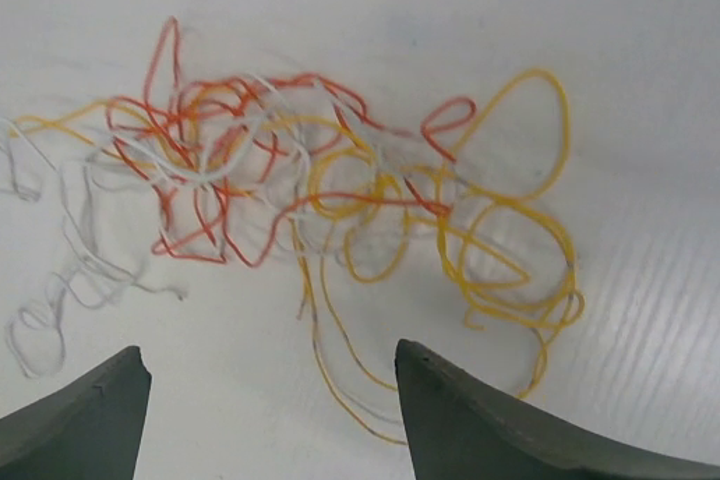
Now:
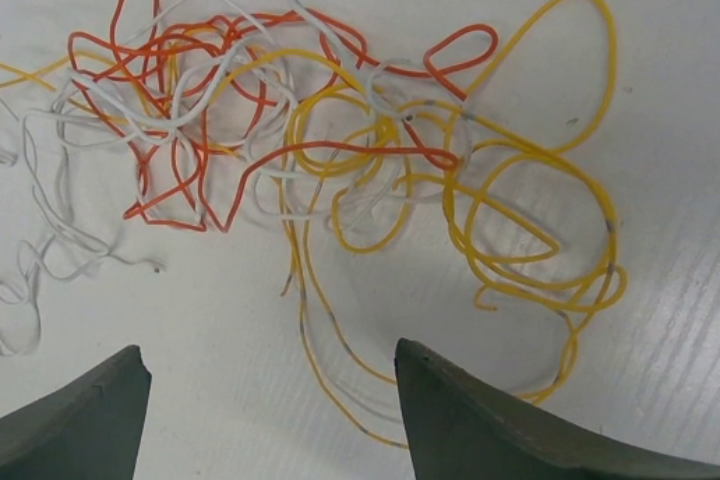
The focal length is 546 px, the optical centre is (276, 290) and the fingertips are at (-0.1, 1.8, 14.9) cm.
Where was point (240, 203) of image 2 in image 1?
[258, 240]
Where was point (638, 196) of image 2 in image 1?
[589, 234]
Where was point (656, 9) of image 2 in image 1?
[597, 88]
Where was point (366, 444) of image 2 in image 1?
[374, 444]
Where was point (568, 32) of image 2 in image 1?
[530, 104]
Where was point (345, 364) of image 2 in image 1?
[355, 377]
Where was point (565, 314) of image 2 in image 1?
[537, 331]
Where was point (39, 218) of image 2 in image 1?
[65, 251]
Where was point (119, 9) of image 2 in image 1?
[151, 75]
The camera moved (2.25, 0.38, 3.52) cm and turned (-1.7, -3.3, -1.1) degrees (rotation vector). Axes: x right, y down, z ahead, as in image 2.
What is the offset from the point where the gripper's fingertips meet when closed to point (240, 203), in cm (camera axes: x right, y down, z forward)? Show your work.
Same point in image 1: (258, 240)
Lens distortion: small
Corrected for the turn = (258, 240) rotated by (1.7, 3.3, 1.1) degrees = (291, 224)
Shift in x = 291 - 240 = 51 px
Pixels from centre = 291 - 276 = 15 px
Depth = (focal length * move right - pixels from centre * move ahead) / shift = (546 * 2.25 - 15 * 3.52) / 51 = (1228.5 - 52.8) / 51 = 1175.7 / 51 = 23.1 cm
Right of the camera = (x - centre x) * depth / focal length = (240 - 276) * 23.1 / 546 = -1.5 cm
Down from the camera = (y - centre y) * depth / focal length = (203 - 290) * 23.1 / 546 = -3.7 cm
From the fingertips = (right, down, depth) - fingertips = (-1.5, -3.7, 23.1) - (-0.1, 1.8, 14.9) = (-1.4, -5.5, 8.2) cm
Between the fingers? no
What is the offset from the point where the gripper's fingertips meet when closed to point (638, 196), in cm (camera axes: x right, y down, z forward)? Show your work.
Same point in image 1: (589, 234)
Lens distortion: small
Corrected for the turn = (589, 234) rotated by (1.7, 3.3, 1.1) degrees = (635, 222)
Shift in y = 222 - 196 = 26 px
Pixels from centre = 222 - 290 = -68 px
Depth = (focal length * move down - pixels from centre * move ahead) / shift = (546 * 0.38 - (-68) * 3.52) / 26 = (207.48 - (-239.36)) / 26 = 446.84 / 26 = 17.2 cm
Right of the camera = (x - centre x) * depth / focal length = (638 - 276) * 17.2 / 546 = 11.4 cm
Down from the camera = (y - centre y) * depth / focal length = (196 - 290) * 17.2 / 546 = -3.0 cm
From the fingertips = (right, down, depth) - fingertips = (11.4, -3.0, 17.2) - (-0.1, 1.8, 14.9) = (11.5, -4.8, 2.3) cm
Between the fingers? no
